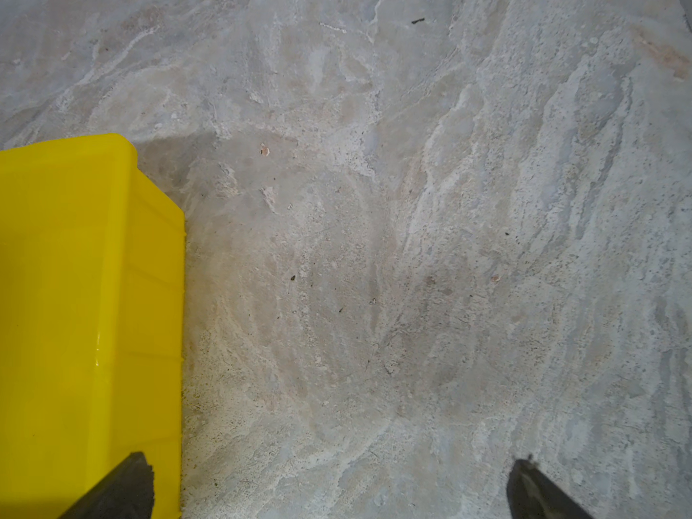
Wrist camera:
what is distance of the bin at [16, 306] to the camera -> 25.1 centimetres.
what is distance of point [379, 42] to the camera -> 29.3 centimetres.
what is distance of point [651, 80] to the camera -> 25.2 centimetres.
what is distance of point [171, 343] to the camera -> 21.8 centimetres.
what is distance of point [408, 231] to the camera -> 23.7 centimetres.
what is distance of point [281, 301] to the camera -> 23.1 centimetres.
